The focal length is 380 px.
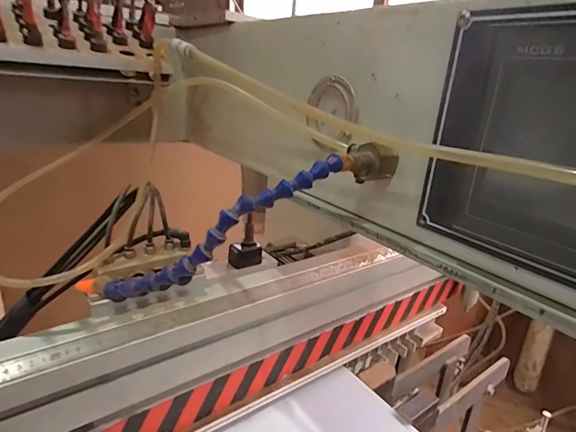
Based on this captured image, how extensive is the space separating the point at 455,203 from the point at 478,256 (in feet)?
0.148

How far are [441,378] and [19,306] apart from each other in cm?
80.8

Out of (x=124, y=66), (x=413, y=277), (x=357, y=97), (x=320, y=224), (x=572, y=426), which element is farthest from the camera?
(x=572, y=426)

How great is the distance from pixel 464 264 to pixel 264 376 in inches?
15.07

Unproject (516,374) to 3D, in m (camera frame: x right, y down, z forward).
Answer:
(1.173, 0.811, 1.909)

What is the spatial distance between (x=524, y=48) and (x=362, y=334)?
1.845 feet

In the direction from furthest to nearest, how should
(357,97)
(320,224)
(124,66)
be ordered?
(320,224) → (124,66) → (357,97)

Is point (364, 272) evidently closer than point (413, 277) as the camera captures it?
Yes

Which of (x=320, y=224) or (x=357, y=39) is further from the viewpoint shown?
(x=320, y=224)

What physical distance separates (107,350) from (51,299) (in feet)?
0.647

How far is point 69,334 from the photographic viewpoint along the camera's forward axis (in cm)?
41.0

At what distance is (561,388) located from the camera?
70.47 inches

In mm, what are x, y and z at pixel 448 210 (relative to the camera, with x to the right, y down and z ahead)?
(130, -4, 303)

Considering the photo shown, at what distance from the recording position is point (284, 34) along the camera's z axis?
1.510 ft

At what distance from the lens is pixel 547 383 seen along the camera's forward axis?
1.858 meters

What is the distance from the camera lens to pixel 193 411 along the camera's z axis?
51.3cm

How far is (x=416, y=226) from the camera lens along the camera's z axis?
0.337 meters

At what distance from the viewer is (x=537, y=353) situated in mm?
1803

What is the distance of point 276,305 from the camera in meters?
0.542

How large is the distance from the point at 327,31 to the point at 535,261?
290 millimetres

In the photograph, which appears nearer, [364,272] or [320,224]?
[364,272]

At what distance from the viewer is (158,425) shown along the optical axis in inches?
19.20

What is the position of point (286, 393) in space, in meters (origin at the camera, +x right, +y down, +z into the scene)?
(-0.002, 0.279, 0.602)
